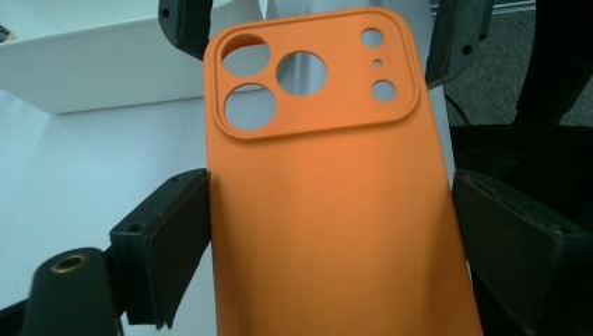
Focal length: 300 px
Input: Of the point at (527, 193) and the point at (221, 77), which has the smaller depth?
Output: I'd say the point at (221, 77).
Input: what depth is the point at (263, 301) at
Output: Roughly 8.0 cm.
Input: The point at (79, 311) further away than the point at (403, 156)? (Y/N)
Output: N
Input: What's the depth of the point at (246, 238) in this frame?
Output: It's about 8.4 cm away.
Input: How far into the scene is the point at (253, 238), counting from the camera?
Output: Maybe 8.4 cm.
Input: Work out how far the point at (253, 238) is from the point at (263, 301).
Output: Straight line: 1.7 cm.
